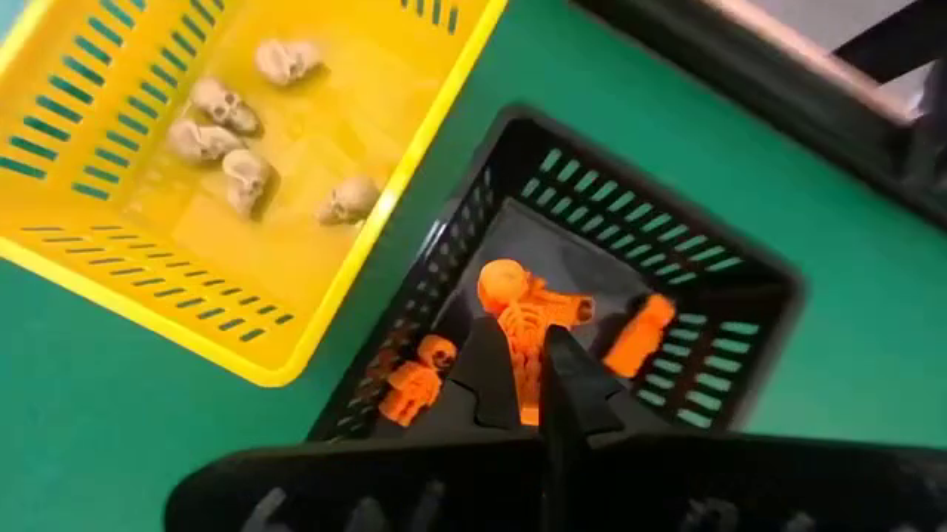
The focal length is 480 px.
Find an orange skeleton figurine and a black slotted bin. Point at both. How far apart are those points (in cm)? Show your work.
Orange skeleton figurine: at (412, 382), depth ~ 17.8 cm
Black slotted bin: at (557, 206), depth ~ 18.8 cm
Gap across the image ~ 8.7 cm
Depth gap = 18.8 - 17.8 = 1.0 cm
Distance = sqrt(gap across the image**2 + depth gap**2) = sqrt(8.7**2 + 1.0**2) = 8.8 cm
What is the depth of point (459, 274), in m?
0.195
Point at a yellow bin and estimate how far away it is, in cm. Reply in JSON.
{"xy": [120, 223], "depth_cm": 17.5}
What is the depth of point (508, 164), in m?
0.171
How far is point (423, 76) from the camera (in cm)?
19.5
